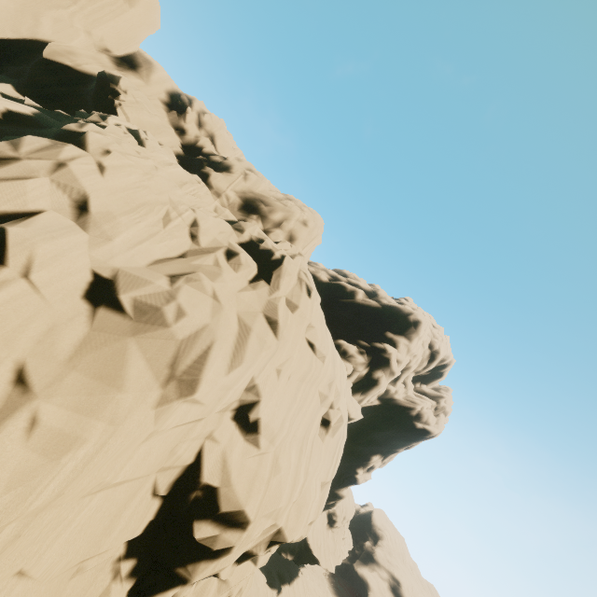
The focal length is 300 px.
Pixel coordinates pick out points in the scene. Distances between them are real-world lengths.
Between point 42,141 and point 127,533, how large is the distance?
12524 millimetres

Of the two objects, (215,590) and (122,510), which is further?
(215,590)

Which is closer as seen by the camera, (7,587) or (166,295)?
(7,587)

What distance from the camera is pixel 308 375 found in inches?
530

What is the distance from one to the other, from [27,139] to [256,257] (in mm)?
9445

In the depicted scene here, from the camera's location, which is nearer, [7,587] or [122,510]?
[7,587]

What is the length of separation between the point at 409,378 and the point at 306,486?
94.7 feet

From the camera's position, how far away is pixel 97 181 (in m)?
10.5

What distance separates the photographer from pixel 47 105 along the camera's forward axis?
60.1ft

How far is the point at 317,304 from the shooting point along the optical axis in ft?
51.9

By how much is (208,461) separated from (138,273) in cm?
653

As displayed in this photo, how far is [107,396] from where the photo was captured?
6.89 meters

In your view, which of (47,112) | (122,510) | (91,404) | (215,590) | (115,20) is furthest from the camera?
(115,20)

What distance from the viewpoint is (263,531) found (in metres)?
11.0

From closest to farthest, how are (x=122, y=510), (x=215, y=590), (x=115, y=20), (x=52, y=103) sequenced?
1. (x=122, y=510)
2. (x=215, y=590)
3. (x=52, y=103)
4. (x=115, y=20)

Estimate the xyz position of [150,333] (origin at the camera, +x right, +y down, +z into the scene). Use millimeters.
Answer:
(-4284, 1013, 8648)

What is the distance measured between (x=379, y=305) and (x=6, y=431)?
31231 mm

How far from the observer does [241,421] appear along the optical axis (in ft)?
35.2

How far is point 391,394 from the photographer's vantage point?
36.2 metres

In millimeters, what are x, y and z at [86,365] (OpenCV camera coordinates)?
(-5127, 1611, 7211)

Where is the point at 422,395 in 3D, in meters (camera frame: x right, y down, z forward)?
(16.85, 13.16, 40.69)

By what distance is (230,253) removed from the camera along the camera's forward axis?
14094 mm

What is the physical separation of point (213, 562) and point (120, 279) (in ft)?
31.2
